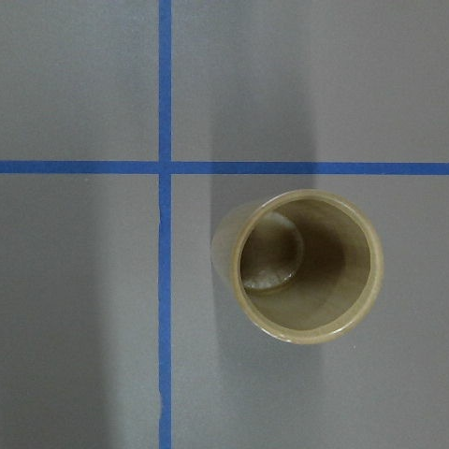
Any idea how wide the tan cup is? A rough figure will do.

83 millimetres

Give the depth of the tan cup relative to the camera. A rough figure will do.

336 millimetres

